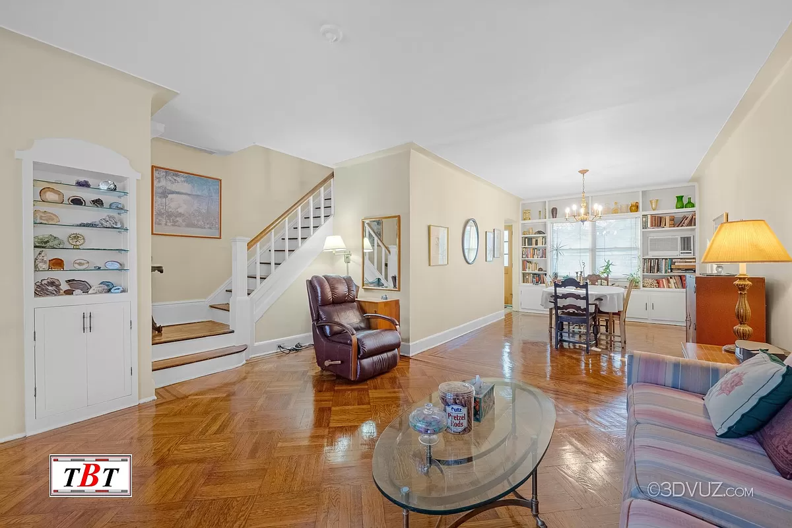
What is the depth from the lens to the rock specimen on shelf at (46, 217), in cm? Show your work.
Edges: (33, 216), (59, 219)
Actual span parallel to the image plane ≈ 19.9 cm
Span in pixels = √((59 − 33)² + (219 − 216)²) = 26 px
Focal length ≈ 350 px
Distance from the camera = focal length × actual span ÷ span in pixels = 350 × 19.9 ÷ 26 = 267.9 cm
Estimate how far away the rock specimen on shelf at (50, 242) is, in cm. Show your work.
Edges: (33, 241), (63, 241)
Actual span parallel to the image plane ≈ 22.8 cm
Span in pixels = 63 − 33 = 30 px
Distance from the camera = focal length × actual span ÷ span in pixels = 350 × 22.8 ÷ 30 = 266.0 cm
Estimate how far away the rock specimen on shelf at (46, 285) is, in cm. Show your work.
Edges: (34, 287), (61, 287)
Actual span parallel to the image plane ≈ 20.0 cm
Span in pixels = 61 − 34 = 27 px
Distance from the camera = focal length × actual span ÷ span in pixels = 350 × 20.0 ÷ 27 = 259.3 cm
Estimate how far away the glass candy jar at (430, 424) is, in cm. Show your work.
Edges: (414, 409), (436, 442)
Actual span parallel to the image plane ≈ 18.6 cm
Span in pixels = √((436 − 414)² + (442 − 409)²) = 40 px
Distance from the camera = focal length × actual span ÷ span in pixels = 350 × 18.6 ÷ 40 = 162.8 cm
